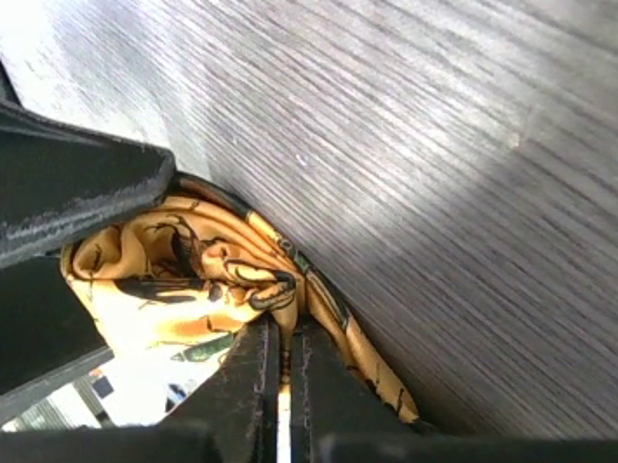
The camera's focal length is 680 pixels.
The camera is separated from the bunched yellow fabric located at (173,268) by 15.3 cm.
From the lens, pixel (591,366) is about 8.5 cm away.
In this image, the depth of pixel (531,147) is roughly 7.3 cm.
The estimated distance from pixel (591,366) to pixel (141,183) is 9.3 cm.
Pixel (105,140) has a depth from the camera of 14.8 cm.
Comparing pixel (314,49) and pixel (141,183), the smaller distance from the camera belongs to pixel (314,49).
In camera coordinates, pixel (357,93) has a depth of 9.3 cm.
